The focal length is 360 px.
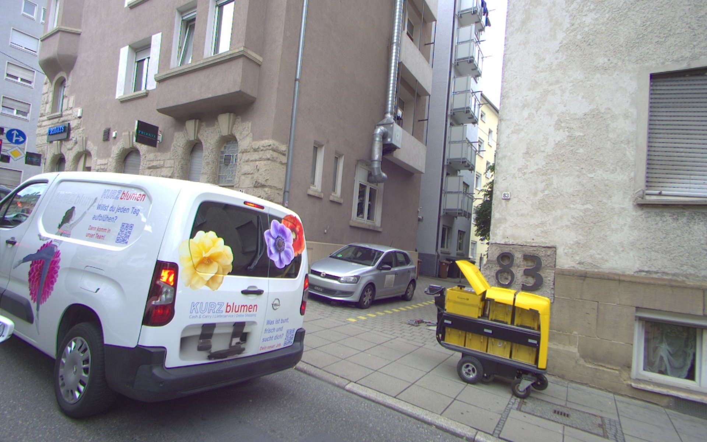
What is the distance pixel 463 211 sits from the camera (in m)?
20.1

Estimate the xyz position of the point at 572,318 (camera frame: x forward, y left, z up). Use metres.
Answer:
(5.01, -2.99, -1.16)

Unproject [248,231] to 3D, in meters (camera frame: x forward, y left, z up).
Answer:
(4.22, 1.24, 0.00)

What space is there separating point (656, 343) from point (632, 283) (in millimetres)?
874

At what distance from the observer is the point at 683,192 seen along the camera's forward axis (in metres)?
4.66

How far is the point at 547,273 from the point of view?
17.2 ft

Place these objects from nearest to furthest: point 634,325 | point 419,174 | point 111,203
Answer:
1. point 111,203
2. point 634,325
3. point 419,174

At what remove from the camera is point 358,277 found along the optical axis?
26.5ft

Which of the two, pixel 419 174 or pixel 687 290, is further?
pixel 419 174

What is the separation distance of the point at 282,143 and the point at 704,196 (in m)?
7.60

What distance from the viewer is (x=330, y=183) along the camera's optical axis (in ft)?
34.2

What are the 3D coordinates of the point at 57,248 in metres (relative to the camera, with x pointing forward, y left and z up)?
(2.99, 2.45, -0.14)

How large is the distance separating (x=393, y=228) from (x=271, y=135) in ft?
22.6

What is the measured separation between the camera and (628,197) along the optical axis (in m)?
4.89

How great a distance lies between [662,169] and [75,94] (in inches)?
738

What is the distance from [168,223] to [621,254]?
5.43 metres

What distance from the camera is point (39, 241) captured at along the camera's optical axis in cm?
321

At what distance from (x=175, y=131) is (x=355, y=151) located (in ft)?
17.7

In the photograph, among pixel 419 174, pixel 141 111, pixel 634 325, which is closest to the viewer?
pixel 634 325

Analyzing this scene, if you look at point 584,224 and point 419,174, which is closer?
point 584,224

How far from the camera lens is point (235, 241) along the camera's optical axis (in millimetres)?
4326

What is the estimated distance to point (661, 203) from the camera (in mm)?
4646
